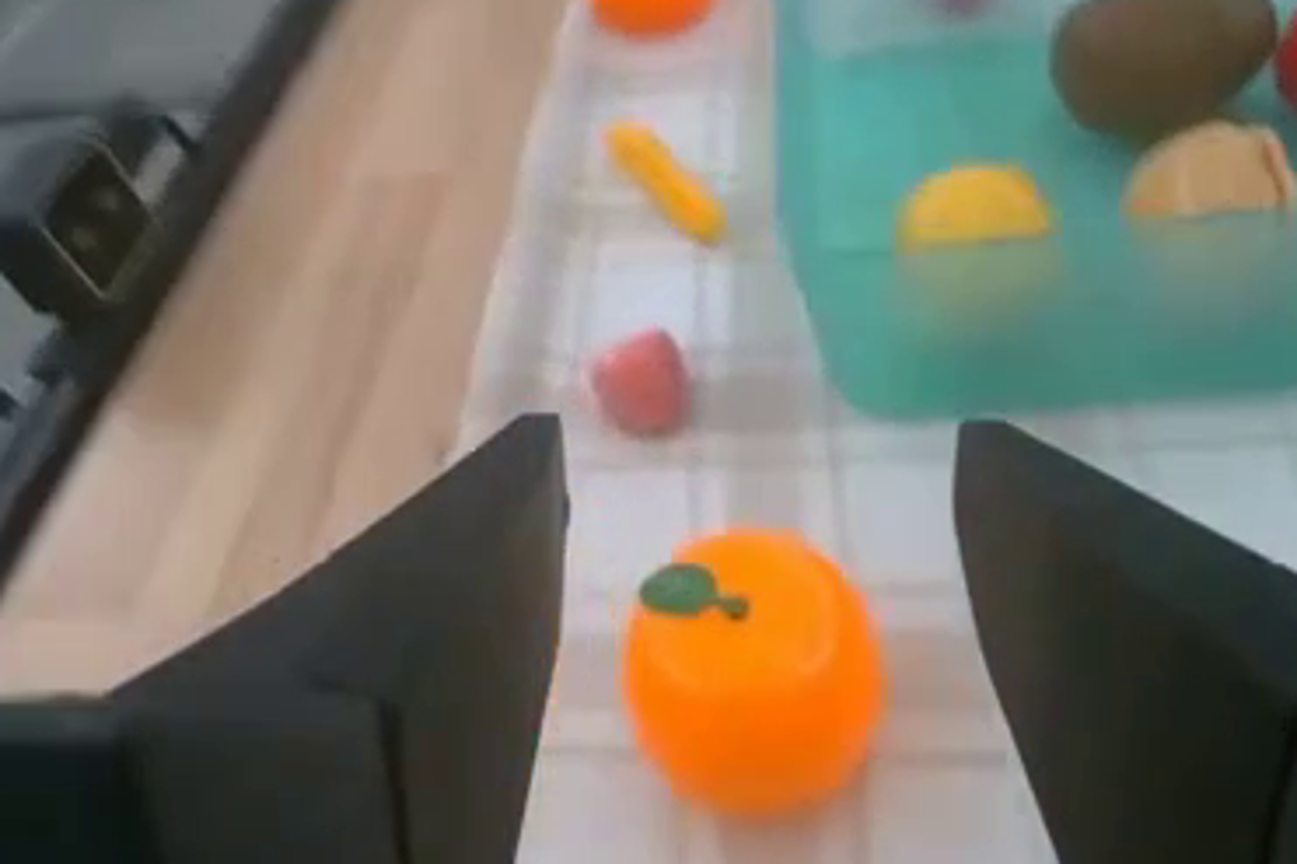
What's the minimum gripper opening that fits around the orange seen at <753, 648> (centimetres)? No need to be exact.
5 cm
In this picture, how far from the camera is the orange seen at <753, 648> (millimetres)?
211 mm
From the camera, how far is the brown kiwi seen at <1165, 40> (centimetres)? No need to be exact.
32 cm
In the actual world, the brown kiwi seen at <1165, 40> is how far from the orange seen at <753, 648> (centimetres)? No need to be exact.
22 cm
